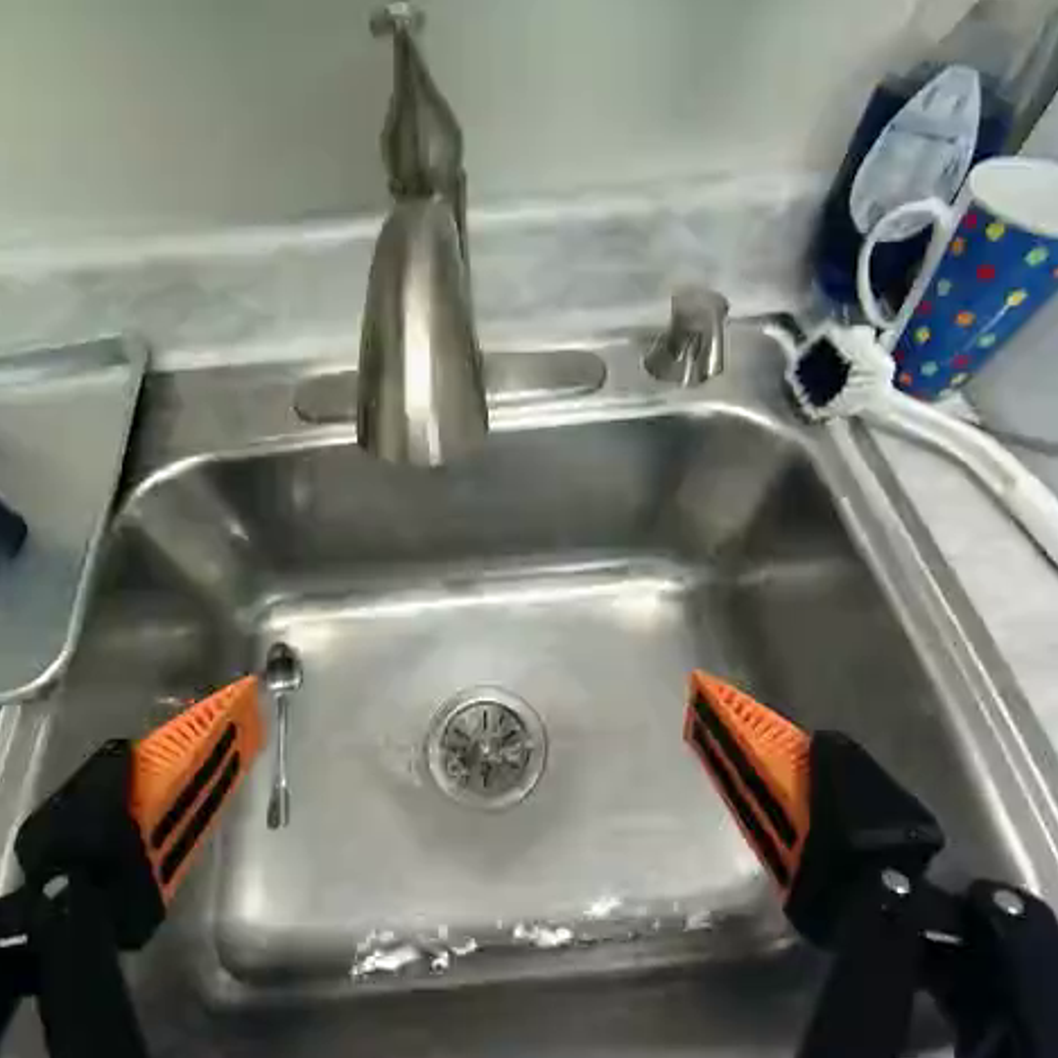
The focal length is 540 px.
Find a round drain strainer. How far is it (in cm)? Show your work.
Pixel: (484, 749)
Edges: (435, 723), (538, 775)
Span in pixels = sqrt((538 - 435)^2 + (775 - 723)^2) = 115 px
Real span ≈ 11.0 cm
Distance from the camera = focal length * real span / span in pixels = 540 * 11.0 / 115 = 51.7 cm
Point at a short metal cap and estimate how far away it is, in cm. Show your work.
Pixel: (690, 337)
Edges: (658, 335), (723, 338)
Span in pixels = sqrt((723 - 658)^2 + (338 - 335)^2) = 65 px
Real span ≈ 5.0 cm
Distance from the camera = focal length * real span / span in pixels = 540 * 5.0 / 65 = 41.5 cm
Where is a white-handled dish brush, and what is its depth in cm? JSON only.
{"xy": [1022, 505], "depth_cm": 35.8}
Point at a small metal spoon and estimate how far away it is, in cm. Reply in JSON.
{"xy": [283, 733], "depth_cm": 53.2}
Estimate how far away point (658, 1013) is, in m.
0.342
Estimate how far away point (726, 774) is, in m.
0.154
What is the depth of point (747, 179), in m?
0.428
